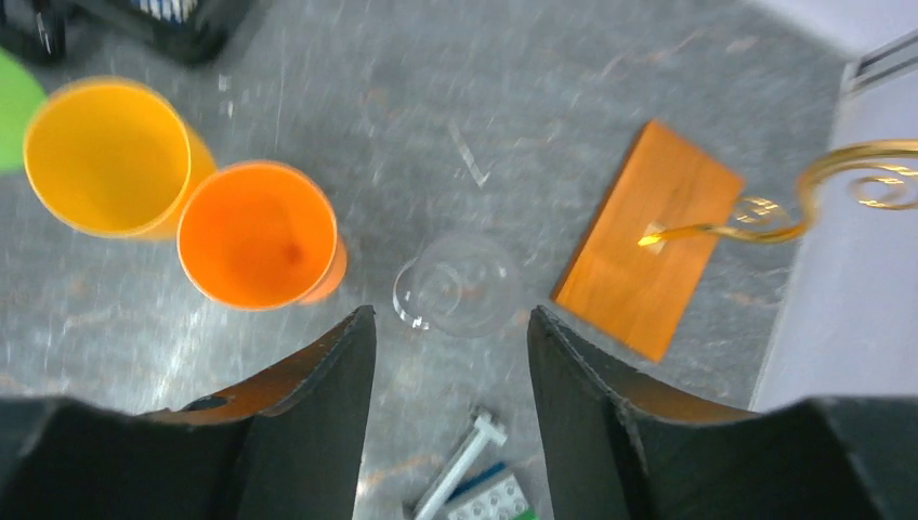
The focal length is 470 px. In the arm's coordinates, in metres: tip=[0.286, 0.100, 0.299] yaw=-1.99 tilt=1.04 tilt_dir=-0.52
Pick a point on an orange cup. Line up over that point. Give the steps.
Orange cup: at (262, 254)
Where the gripper would land: (402, 322)
Offset right in the image ≈ -0.108 m
Offset up in the image ≈ 0.047 m
Image right, in the arm's axes = (cos(yaw), sin(yaw)) = (cos(-1.99), sin(-1.99)) = (-0.407, -0.913)
Image up, in the arm's axes = (-sin(yaw), cos(yaw)) = (0.913, -0.407)
Move = offset right · image right + offset up · image up = -0.108 · (-0.407, -0.913) + 0.047 · (0.913, -0.407) = (0.087, 0.079) m
Target = tip + move = (0.286, 0.100) + (0.087, 0.079) = (0.373, 0.179) m
Length of the move = √(0.087² + 0.079²) = 0.118 m
Lined up before moving (within 0.02 m)? 0.118 ≥ 0.02, so no
